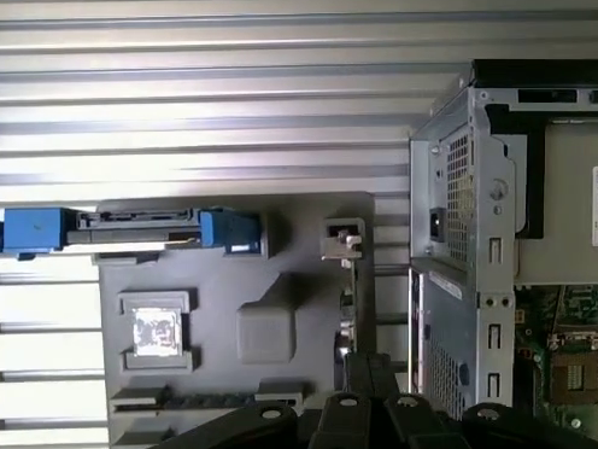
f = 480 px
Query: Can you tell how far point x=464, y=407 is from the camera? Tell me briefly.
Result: The scene depth at point x=464, y=407 is 22 cm.
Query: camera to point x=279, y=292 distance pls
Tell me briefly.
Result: Looking through the camera, point x=279, y=292 is about 29 cm away.
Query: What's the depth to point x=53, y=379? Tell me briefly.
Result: The range from the camera to point x=53, y=379 is 39 cm.
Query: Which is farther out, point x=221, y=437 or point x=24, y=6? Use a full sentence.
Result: When point x=221, y=437 and point x=24, y=6 are compared by camera distance, the farther is point x=24, y=6.
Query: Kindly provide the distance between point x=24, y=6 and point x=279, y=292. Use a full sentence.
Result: A string stretched from point x=24, y=6 to point x=279, y=292 would measure 31 cm.
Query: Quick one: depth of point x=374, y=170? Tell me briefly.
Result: The distance from the camera to point x=374, y=170 is 37 cm.
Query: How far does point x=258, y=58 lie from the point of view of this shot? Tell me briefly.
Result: Point x=258, y=58 is at a depth of 38 cm.
